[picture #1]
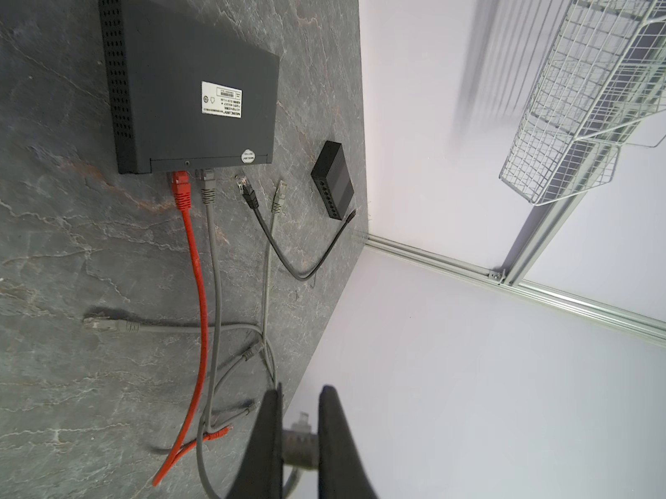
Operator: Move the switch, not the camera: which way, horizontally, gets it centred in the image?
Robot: Right.
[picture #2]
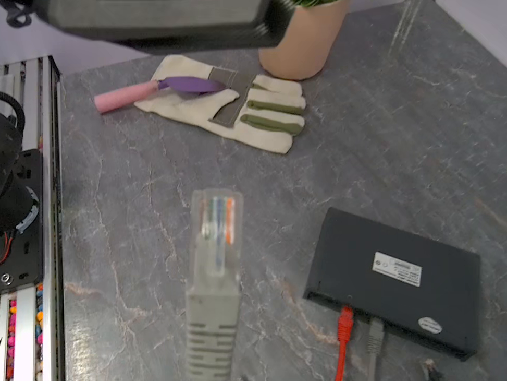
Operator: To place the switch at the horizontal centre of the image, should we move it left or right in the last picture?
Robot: Left.
